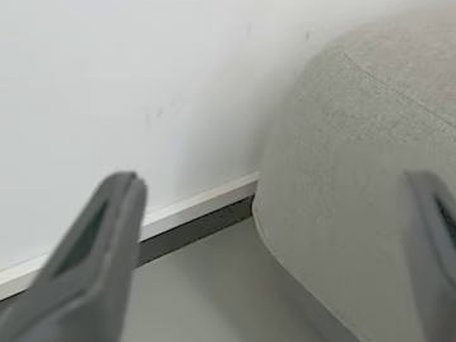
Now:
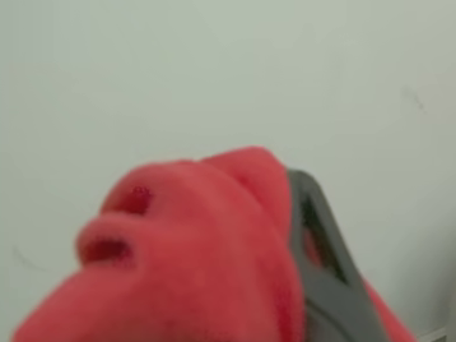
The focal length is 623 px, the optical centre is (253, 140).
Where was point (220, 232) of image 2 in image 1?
moved
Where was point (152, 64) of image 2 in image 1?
out of view
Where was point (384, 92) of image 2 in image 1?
out of view
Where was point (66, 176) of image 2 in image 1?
out of view
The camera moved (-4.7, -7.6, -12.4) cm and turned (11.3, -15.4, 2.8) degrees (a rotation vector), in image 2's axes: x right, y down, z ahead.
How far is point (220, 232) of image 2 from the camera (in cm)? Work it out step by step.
Same point in image 1: it moved, so can't triangulate
Depth ≈ 8.0 cm
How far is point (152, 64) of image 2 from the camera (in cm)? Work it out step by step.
Same point in image 1: out of view, so can't triangulate
Depth ≈ 53.9 cm
